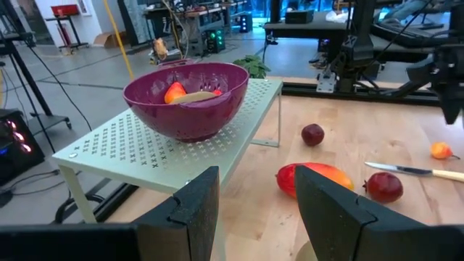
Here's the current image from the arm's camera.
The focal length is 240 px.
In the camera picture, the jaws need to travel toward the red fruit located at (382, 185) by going down.
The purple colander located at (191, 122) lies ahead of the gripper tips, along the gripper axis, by 12.9 centimetres.
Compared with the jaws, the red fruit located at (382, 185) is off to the right.
